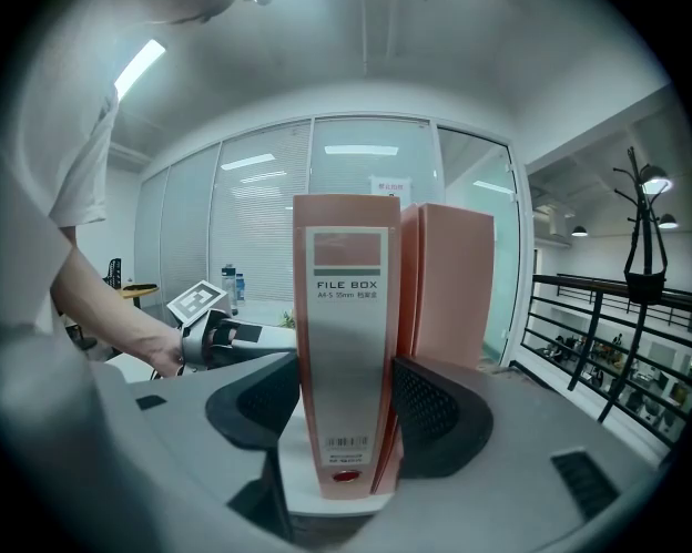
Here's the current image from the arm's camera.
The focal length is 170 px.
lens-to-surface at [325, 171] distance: 127cm
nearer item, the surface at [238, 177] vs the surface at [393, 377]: The surface at [393, 377]
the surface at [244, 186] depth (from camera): 134cm
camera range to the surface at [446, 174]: 136cm
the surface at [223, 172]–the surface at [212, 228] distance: 62cm
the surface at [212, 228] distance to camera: 141cm
